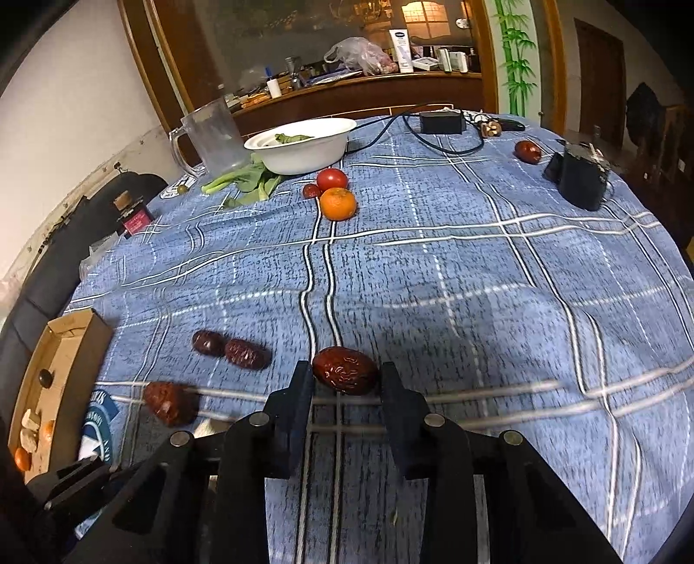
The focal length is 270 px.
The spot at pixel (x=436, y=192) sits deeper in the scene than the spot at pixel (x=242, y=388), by eight centimetres.
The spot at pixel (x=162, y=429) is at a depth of thirteen centimetres.
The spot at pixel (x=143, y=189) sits ninety-five centimetres from the camera.
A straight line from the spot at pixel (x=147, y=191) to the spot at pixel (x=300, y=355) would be one hundred thirty-seven centimetres long.
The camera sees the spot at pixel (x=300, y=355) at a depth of fifteen centimetres.
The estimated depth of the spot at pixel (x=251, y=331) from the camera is seventeen centimetres.
